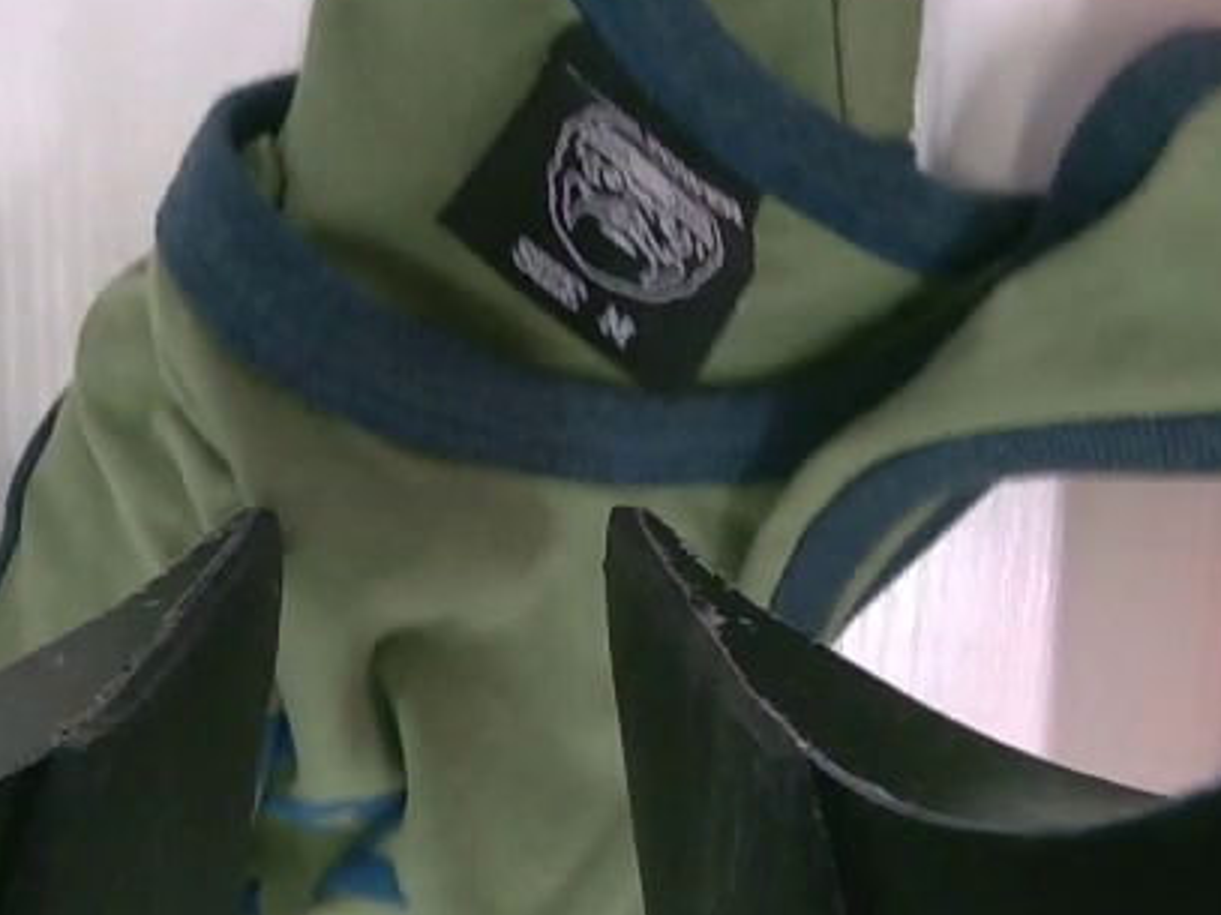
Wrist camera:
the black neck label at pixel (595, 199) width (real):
4.3 centimetres
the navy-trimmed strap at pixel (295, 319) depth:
15.7 centimetres
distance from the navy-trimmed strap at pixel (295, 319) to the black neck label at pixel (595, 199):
4.5 centimetres
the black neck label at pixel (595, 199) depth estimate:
16.6 centimetres
